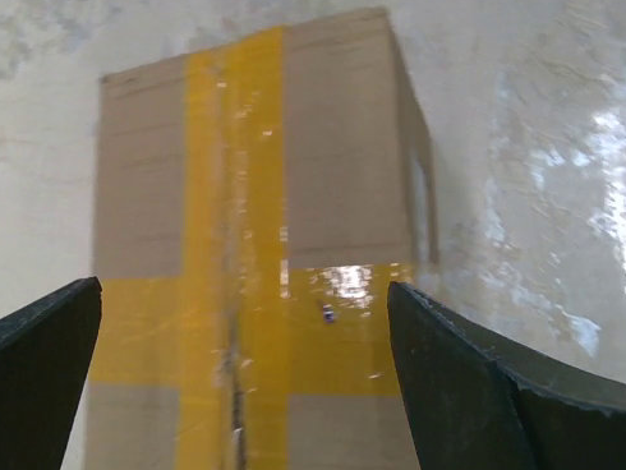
[request] Side offset from my fingertips to the box @ [266, 201] (centimeters)? Digits only. Positive means right.
[reply] 0.7
[request] Is the gripper going to be short of the box @ [266, 201] even after moving 2.7 centimeters in the direction it points?
[reply] yes
